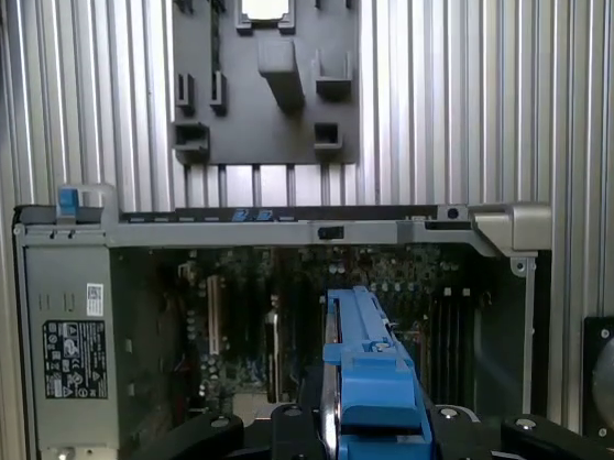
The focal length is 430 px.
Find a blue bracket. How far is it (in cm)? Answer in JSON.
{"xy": [384, 455], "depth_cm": 9.2}
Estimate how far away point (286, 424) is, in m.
0.10
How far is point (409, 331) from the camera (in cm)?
48.3
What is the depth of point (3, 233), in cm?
49.7
